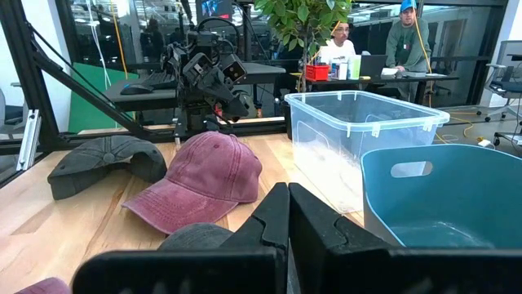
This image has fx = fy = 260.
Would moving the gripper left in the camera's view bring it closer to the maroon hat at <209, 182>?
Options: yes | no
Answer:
yes
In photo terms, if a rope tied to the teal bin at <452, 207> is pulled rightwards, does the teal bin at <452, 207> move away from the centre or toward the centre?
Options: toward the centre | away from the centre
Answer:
away from the centre
